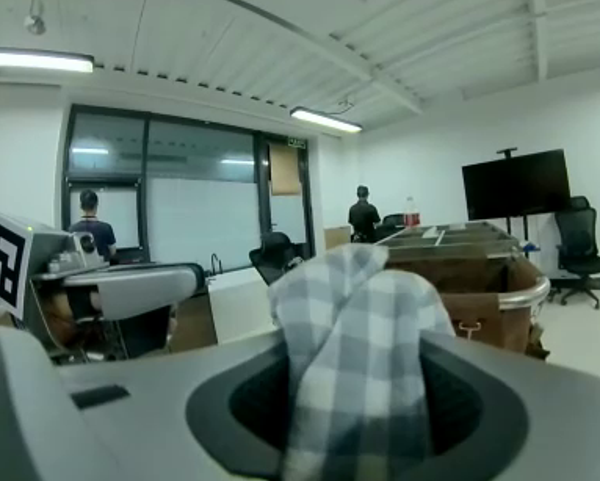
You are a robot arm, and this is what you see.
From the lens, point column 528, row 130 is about 73.1 in away.
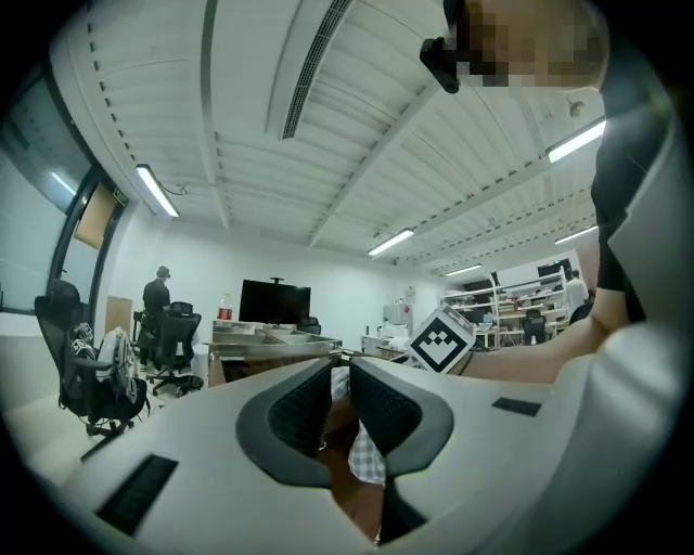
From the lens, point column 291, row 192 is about 89.3 in away.
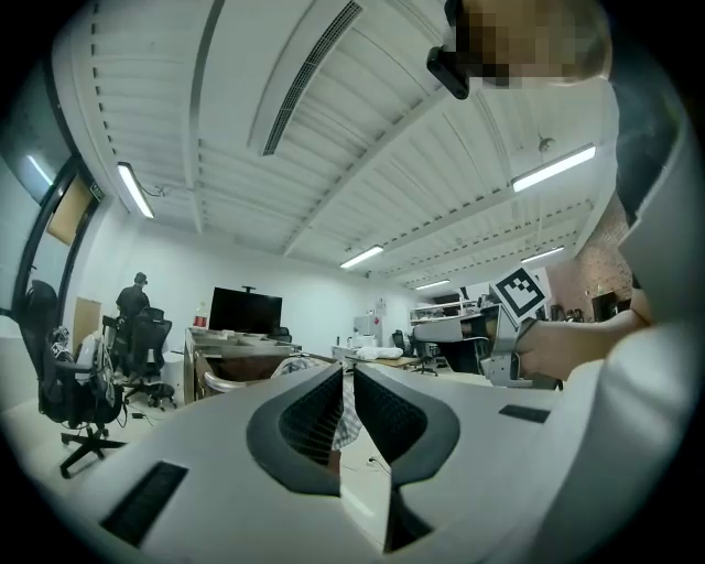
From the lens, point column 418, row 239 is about 117.6 in away.
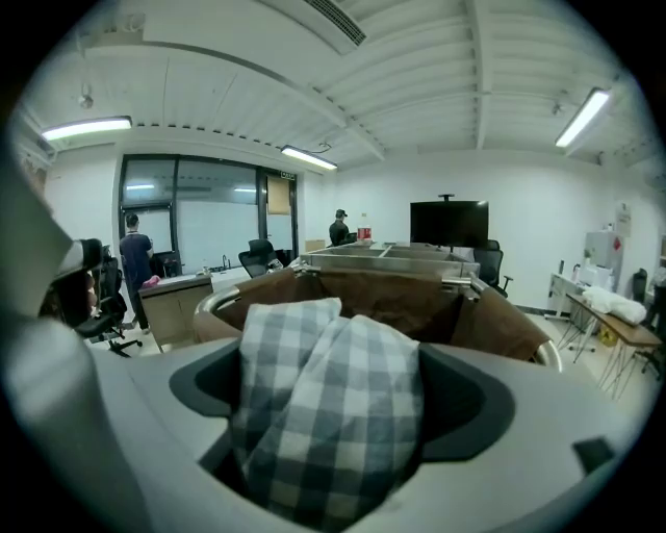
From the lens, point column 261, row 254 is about 66.4 in away.
